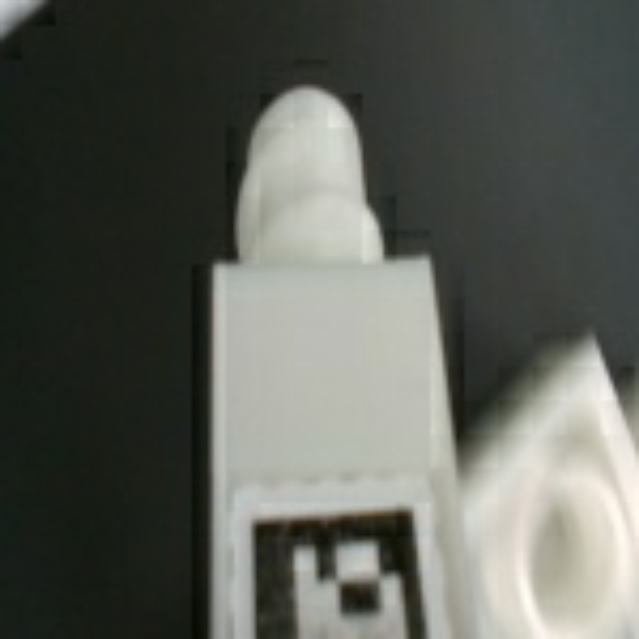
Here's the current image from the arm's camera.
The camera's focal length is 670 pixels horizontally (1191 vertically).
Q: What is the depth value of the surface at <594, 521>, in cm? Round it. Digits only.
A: 20
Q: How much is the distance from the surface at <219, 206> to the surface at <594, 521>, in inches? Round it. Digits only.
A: 5
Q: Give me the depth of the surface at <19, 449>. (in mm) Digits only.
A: 195
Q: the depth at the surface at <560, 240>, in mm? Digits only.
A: 222
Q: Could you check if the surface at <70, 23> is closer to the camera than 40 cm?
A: Yes
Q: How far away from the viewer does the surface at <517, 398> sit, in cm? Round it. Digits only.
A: 21
